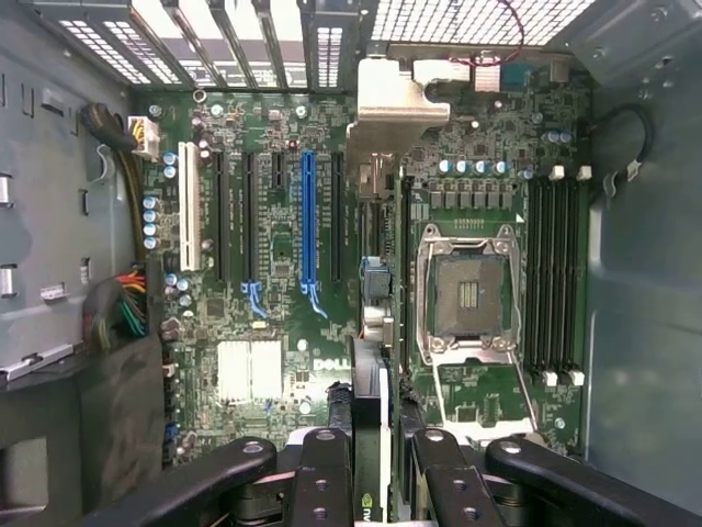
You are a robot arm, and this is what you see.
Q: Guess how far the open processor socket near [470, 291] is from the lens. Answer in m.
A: I'd estimate 0.316 m.
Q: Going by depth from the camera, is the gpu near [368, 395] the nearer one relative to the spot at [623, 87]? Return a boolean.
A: True
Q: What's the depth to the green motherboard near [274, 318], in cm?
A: I'd say 30.8 cm.
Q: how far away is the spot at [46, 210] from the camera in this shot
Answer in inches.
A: That's 8.2 in.
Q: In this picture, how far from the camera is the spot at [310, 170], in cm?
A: It's roughly 29.5 cm from the lens.
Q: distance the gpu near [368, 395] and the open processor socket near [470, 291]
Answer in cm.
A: Estimated: 20.2 cm.
